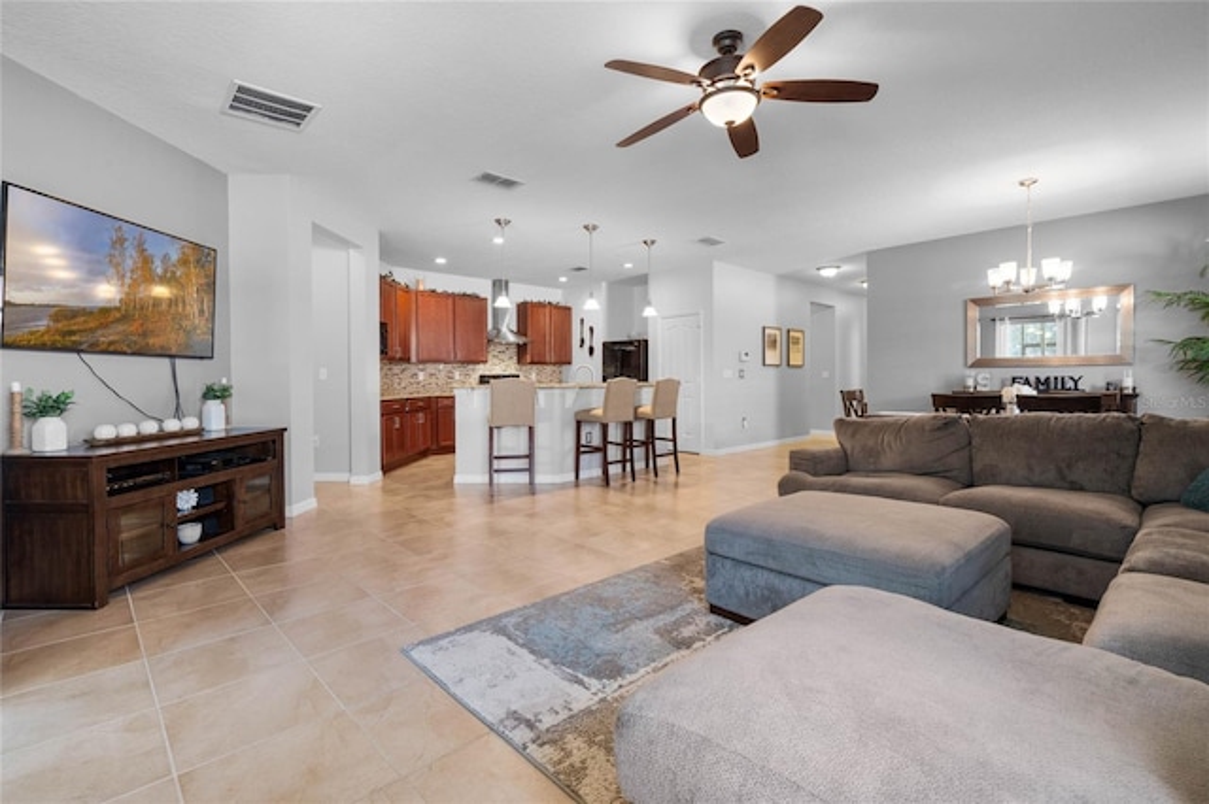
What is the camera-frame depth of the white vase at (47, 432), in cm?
276.4
